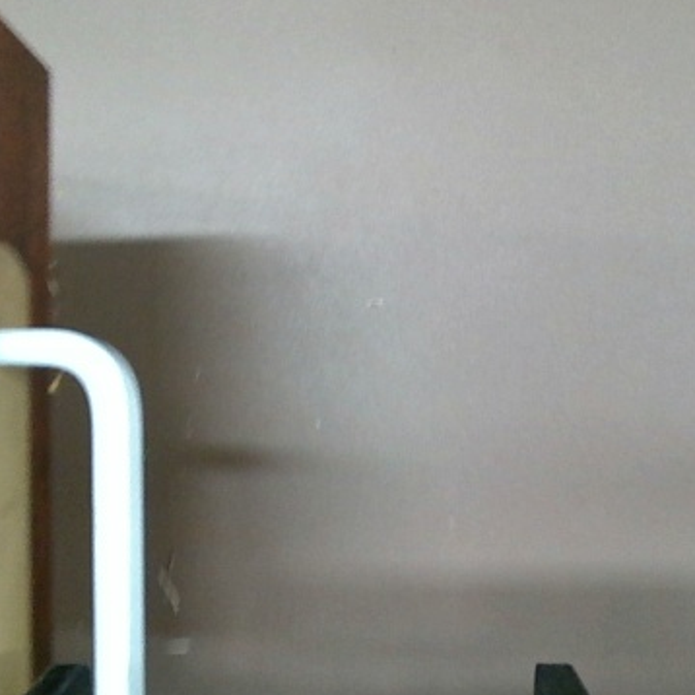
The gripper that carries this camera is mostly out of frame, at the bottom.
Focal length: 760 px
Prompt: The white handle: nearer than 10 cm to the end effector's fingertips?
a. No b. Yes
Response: b.

